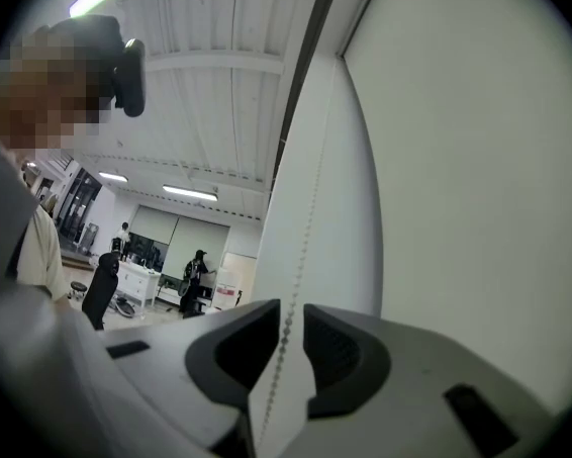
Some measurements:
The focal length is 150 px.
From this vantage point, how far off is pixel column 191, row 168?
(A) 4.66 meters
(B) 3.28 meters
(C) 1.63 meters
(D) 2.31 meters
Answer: D
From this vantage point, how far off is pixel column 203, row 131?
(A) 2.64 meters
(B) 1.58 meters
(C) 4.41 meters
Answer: B
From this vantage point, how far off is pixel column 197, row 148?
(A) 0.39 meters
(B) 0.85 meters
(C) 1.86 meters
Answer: C
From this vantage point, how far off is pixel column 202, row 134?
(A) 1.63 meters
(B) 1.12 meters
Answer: A
